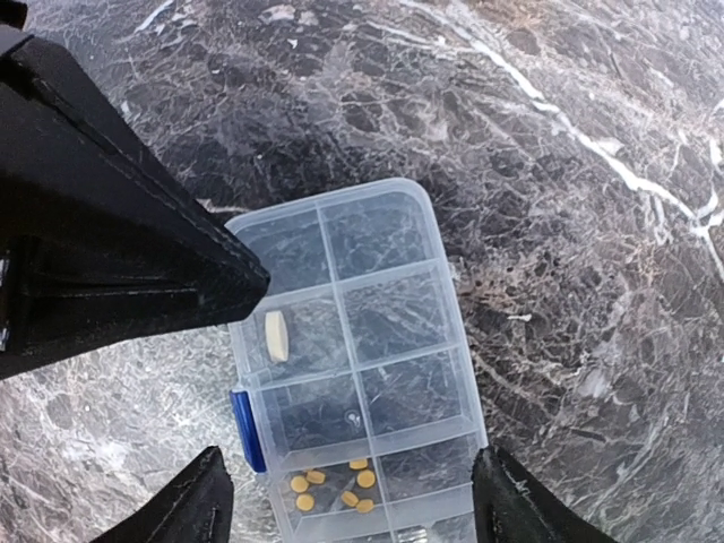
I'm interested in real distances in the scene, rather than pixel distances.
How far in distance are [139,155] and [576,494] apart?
17.1cm

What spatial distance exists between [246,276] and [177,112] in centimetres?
10.0

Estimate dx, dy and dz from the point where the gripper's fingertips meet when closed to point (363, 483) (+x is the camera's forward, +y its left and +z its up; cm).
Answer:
(2.1, -0.4, -1.8)

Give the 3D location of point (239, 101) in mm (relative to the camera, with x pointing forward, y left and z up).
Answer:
(141, 45, 69)

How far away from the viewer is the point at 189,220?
2.97 inches

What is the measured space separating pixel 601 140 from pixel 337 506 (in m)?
0.17

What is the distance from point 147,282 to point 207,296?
15 mm

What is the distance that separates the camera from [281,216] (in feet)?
0.39

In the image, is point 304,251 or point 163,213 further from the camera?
point 304,251

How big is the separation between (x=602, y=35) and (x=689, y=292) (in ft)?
0.42

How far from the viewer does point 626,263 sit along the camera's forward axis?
12.3 centimetres

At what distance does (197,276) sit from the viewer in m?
0.08

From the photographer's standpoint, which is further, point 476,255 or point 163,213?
point 476,255

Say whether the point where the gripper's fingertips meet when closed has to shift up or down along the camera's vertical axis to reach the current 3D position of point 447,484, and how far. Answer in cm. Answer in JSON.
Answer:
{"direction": "down", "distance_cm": 1.9}

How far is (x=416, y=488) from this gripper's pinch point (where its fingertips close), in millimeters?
36

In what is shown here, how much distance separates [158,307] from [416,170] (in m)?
0.10

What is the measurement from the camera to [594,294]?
12.2 centimetres

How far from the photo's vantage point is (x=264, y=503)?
11.7 centimetres

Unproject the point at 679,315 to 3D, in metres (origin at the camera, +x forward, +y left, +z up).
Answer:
(0.118, -0.133, -0.017)

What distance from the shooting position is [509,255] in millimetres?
126

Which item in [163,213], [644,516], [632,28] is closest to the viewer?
[163,213]

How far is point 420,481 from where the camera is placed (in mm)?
115

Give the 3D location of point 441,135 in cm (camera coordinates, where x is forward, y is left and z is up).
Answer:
(13.4, -3.3, 5.0)

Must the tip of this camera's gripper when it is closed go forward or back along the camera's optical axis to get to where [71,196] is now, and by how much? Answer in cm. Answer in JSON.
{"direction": "back", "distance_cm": 4.7}

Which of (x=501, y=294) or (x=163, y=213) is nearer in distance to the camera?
(x=163, y=213)

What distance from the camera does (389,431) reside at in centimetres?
11.8

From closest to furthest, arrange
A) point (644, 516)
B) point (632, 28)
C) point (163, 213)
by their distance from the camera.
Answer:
point (163, 213) < point (644, 516) < point (632, 28)
